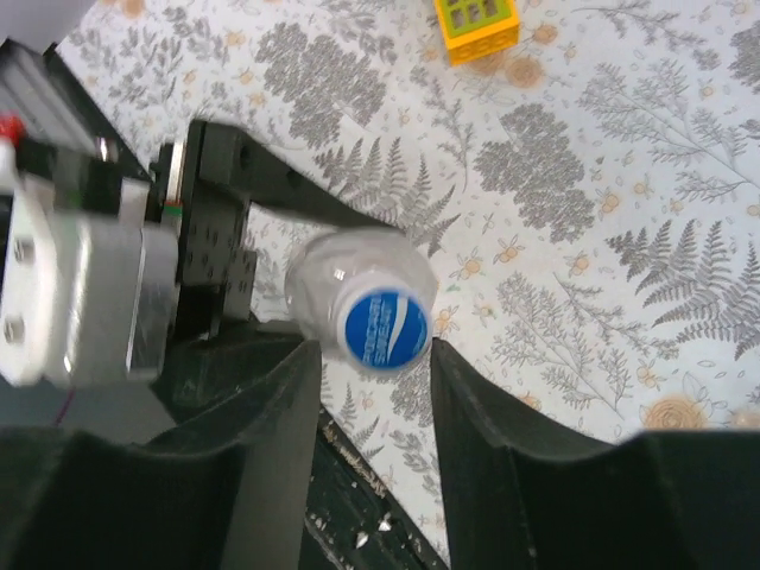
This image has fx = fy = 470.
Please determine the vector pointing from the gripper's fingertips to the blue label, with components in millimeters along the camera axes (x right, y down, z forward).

(3, -9, -13)

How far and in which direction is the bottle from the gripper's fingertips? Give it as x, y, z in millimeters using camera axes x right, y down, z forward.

(-5, -21, -9)

